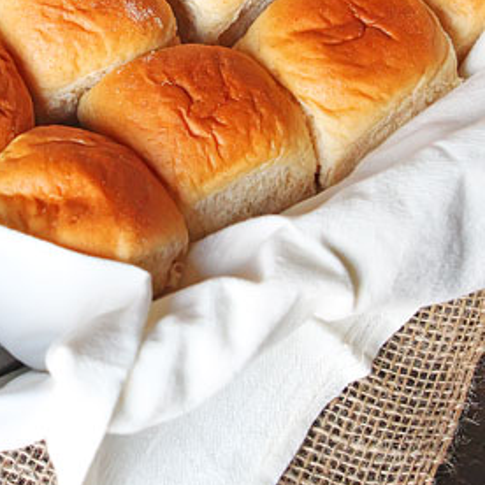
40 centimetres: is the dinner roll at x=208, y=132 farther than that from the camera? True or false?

True.

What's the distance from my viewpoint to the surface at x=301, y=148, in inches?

Its depth is about 19.5 inches.

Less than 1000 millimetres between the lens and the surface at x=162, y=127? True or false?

True.

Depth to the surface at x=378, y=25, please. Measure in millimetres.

That's 504 millimetres.

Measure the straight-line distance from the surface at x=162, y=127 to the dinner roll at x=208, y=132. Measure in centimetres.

The distance is about 1.2 centimetres.

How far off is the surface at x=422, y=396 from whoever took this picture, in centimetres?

49.7 centimetres or so.

